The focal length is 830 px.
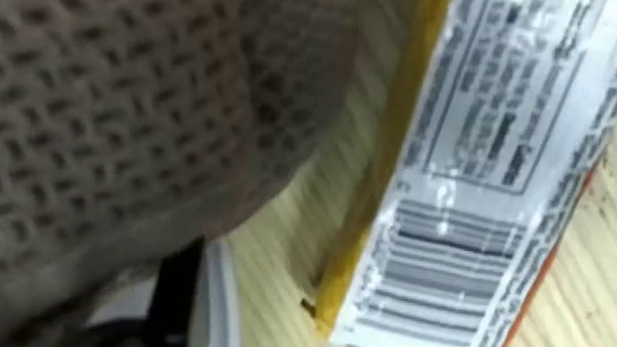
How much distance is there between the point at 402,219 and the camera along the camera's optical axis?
15.5 cm

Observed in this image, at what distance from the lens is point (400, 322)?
6.61 inches

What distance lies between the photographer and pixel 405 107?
0.15m

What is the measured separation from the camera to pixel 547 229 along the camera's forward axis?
6.19 inches

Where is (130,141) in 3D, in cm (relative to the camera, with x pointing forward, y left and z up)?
(12.1, 2.6, 0.5)

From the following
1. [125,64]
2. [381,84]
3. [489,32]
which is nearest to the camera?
[125,64]

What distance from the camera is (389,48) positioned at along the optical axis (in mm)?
168

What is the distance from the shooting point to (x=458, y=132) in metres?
0.15

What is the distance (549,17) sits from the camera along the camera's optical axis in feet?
0.45

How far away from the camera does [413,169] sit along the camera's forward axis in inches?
5.91

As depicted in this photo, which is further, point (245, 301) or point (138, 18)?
point (245, 301)

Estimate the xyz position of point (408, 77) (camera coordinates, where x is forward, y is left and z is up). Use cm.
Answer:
(14.7, -1.8, 1.7)

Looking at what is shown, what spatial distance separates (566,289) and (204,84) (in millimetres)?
113

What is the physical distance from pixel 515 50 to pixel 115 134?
67 mm

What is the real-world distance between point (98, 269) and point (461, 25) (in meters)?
0.07

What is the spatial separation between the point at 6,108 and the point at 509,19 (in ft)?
0.26

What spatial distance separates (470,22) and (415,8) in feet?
0.09

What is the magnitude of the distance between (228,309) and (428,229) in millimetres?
47

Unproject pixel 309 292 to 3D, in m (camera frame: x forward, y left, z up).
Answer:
(0.195, 0.000, -0.028)

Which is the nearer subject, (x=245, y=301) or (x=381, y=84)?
(x=381, y=84)

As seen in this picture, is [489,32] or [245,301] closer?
[489,32]

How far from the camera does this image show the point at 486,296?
6.47 inches

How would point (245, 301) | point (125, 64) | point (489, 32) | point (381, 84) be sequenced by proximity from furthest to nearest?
point (245, 301) > point (381, 84) > point (489, 32) > point (125, 64)
